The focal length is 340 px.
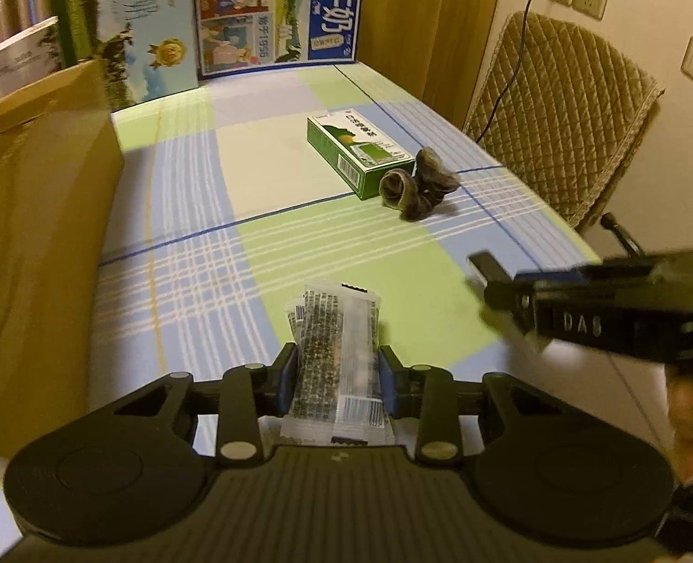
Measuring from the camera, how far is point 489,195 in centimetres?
32.8

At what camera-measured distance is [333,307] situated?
0.526 feet

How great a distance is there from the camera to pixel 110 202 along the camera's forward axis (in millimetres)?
265

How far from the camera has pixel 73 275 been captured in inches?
7.05

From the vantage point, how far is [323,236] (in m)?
0.269

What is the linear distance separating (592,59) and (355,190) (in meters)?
0.658

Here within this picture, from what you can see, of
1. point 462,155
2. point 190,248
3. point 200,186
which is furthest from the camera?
point 462,155

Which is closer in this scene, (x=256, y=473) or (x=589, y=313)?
(x=256, y=473)

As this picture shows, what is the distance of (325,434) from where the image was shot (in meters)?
0.124

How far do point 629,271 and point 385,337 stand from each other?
0.161 metres

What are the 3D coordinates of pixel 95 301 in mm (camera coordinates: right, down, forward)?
(-190, 17, 209)

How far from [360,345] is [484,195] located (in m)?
0.252

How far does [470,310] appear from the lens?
236mm

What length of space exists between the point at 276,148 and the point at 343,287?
23.5 cm

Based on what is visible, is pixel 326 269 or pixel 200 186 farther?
pixel 200 186

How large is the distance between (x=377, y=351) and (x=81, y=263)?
214 mm

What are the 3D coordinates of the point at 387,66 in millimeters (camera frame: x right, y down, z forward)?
(97, -500, 684)

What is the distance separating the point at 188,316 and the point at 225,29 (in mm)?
473

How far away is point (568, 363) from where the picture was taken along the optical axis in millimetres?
212

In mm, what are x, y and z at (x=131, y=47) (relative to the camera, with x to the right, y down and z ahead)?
(-305, -331, 331)

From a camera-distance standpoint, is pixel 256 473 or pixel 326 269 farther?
pixel 326 269

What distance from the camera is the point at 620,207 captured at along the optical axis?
600 mm

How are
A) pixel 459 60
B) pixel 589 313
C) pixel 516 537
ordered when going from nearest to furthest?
pixel 516 537, pixel 589 313, pixel 459 60
